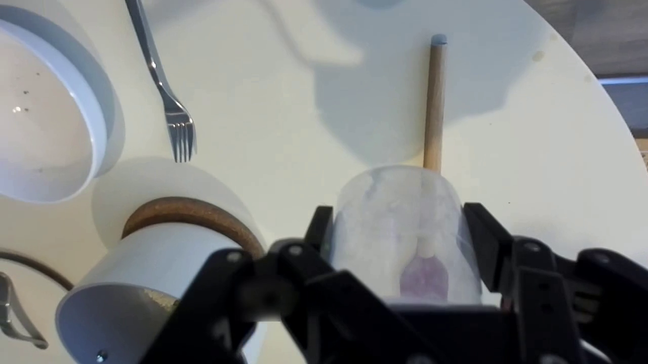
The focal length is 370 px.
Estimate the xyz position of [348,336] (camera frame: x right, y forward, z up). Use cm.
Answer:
(0.5, 8.0, -3.3)

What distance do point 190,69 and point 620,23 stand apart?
49.32 inches

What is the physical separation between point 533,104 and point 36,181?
500 millimetres

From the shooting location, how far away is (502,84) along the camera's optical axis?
32.2 centimetres

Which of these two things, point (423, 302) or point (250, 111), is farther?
point (250, 111)

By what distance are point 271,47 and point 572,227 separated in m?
0.35

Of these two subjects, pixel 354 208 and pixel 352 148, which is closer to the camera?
pixel 354 208

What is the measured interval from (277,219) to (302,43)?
0.19 metres

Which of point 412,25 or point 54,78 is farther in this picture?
point 54,78

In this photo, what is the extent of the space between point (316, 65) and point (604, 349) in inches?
11.24

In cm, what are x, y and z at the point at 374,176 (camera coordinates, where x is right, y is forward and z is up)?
(2.0, 15.9, 0.3)

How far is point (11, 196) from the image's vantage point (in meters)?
0.38

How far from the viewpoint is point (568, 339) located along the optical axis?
0.07 metres

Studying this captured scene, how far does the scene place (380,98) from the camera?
34.1 centimetres

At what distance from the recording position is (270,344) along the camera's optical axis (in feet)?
1.76

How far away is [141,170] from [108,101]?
0.259ft

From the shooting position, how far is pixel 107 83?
364 millimetres

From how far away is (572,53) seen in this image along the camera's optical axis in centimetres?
30.4

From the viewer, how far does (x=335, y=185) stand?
39.1 cm

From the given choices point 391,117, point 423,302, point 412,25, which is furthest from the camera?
point 391,117

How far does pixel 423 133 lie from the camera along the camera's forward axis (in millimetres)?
354

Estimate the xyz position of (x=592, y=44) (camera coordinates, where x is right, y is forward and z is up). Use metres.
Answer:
(0.782, 1.097, 0.411)

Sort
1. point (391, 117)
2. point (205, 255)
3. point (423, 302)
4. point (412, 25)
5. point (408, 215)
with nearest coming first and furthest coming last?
point (423, 302)
point (408, 215)
point (412, 25)
point (391, 117)
point (205, 255)
